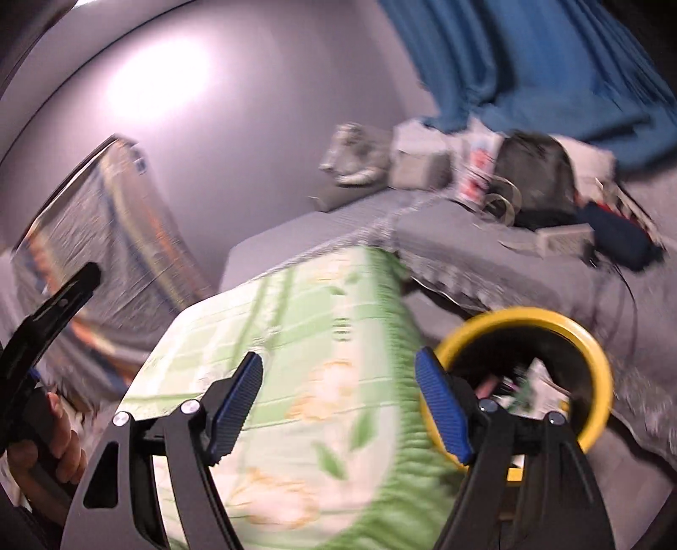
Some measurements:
Query: Report the depth value at the point at (x=451, y=333). A rough figure will do. Reply in plain English.
Result: Approximately 105 centimetres.
Query: Report the depth value at the point at (x=364, y=467). A rough figure will do. Reply in plain English.
Result: Approximately 22 centimetres.
Query: Report the depth value at the point at (x=229, y=287). A rough figure will do. Reply in plain English.
Result: Approximately 120 centimetres.
Query: Report the depth value at the point at (x=200, y=198). A rough figure will do. Reply in plain English.
Result: Approximately 174 centimetres.
Query: Report the depth value at the point at (x=364, y=412). A rough figure will do. Reply in plain English.
Result: Approximately 28 centimetres.
Query: Report the depth value at the point at (x=151, y=411). A rough figure will do. Reply in plain English.
Result: Approximately 40 centimetres.
Query: Tell me how far it is between the point at (x=364, y=412) and the point at (x=151, y=411). A rough figure will do. Reply in plain English.
Result: approx 46 centimetres
Query: From the camera, how far is the point at (x=428, y=469)? A rough figure will do. Reply in plain English.
Result: It's about 21 centimetres away.
